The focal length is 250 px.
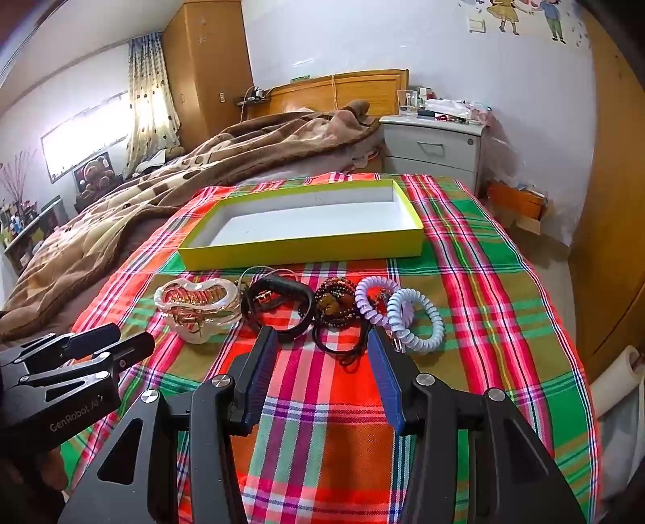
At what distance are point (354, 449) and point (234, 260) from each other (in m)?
0.22

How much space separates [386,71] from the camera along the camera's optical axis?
38.72 inches

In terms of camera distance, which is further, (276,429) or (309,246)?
(309,246)

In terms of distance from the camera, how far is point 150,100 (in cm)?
161.0

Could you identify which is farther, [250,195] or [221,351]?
[250,195]

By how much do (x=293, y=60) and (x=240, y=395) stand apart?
82.73 inches

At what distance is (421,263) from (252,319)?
0.566ft

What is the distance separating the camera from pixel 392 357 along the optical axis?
0.09 metres

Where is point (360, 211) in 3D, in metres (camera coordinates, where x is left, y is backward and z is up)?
(-0.057, -0.341, 0.084)

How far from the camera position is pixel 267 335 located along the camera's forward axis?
0.350 ft

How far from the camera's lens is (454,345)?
0.17 m

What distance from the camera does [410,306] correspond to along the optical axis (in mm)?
188

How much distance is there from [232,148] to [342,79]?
808 millimetres

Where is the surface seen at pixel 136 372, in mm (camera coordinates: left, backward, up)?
(170, -168, -94)

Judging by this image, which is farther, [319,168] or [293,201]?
[319,168]

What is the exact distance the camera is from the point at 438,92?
0.96 m

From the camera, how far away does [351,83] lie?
115.0 centimetres

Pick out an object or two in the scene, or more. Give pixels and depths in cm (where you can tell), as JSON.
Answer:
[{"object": "black hair ties", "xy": [343, 343]}, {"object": "black band", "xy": [281, 302]}, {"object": "yellow box", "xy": [306, 246], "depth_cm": 24.7}]
